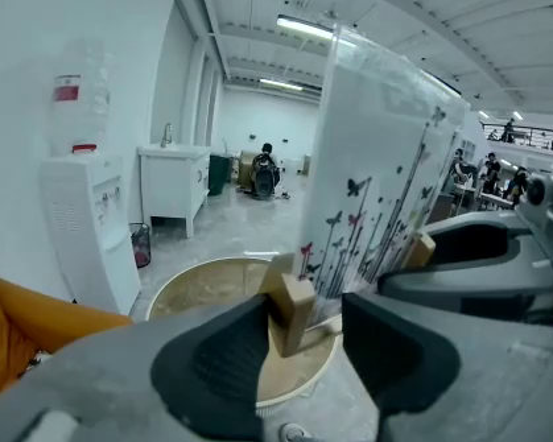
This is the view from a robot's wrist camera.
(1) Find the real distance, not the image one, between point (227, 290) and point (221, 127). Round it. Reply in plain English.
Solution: Approximately 17 ft.
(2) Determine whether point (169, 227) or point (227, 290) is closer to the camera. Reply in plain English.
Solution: Point (227, 290) sits closer.
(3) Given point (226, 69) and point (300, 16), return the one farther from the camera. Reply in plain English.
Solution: Point (226, 69), it's more distant.
